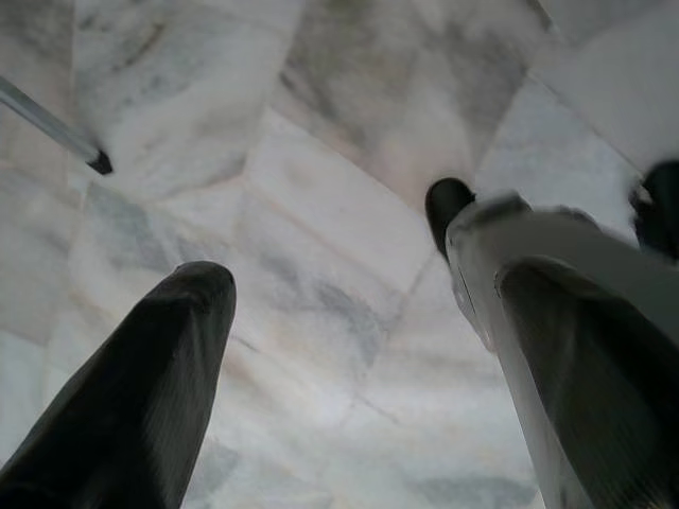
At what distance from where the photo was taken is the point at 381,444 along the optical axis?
2.178ft

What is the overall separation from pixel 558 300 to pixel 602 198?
56.0 centimetres

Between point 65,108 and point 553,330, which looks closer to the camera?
point 553,330

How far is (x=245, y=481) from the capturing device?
71.7 cm

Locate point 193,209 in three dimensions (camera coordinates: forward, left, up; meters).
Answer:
(0.635, 0.221, 0.066)

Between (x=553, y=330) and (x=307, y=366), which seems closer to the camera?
(x=553, y=330)

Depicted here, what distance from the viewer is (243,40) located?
1.905 ft

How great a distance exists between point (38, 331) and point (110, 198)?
28.9 centimetres

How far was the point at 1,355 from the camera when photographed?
767 mm

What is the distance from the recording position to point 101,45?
0.61 metres

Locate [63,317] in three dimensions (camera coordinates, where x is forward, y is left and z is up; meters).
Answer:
(0.721, 0.470, -0.106)

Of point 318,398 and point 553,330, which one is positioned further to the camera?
point 318,398

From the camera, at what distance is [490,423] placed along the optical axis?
634 mm

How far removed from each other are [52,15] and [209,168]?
0.31 m

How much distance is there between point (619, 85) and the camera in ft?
1.73

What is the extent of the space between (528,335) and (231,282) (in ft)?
0.22

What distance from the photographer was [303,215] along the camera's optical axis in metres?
0.61

